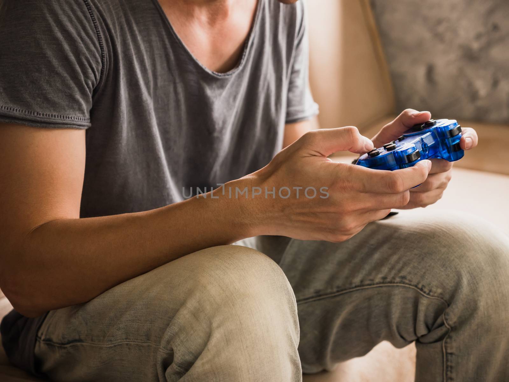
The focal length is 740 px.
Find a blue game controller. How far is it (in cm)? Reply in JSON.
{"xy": [418, 146], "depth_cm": 76.3}
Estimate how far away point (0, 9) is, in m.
0.762
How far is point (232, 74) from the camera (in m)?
0.918
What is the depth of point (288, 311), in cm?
71.4
